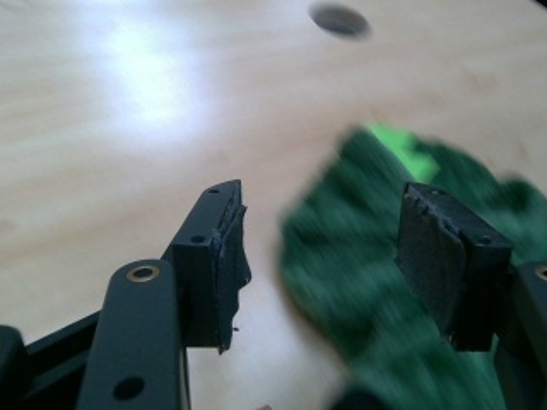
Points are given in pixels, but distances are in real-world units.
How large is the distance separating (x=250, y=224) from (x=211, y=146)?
0.05 metres

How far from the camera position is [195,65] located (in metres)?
0.24

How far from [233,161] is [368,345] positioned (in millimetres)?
112

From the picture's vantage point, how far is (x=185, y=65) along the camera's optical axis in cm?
23.9

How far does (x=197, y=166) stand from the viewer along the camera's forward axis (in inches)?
7.56

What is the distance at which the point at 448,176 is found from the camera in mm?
180

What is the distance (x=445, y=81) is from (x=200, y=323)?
279 millimetres

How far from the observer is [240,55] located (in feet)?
0.84

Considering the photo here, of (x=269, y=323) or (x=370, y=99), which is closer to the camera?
(x=269, y=323)

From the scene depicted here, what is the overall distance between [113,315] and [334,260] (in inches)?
4.31

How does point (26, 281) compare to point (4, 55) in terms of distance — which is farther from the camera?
point (4, 55)

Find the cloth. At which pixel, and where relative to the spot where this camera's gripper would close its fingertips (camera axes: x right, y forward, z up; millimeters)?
(368,282), offset (25, 34, -23)

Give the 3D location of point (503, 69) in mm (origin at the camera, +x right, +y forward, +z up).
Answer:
(194, 305, 115)

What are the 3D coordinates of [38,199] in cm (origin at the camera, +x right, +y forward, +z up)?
(-10.4, 16.7, 0.3)

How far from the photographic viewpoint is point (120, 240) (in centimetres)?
16.1

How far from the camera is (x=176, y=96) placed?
0.725 ft

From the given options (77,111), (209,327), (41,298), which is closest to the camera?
(209,327)

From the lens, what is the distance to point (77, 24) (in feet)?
0.81
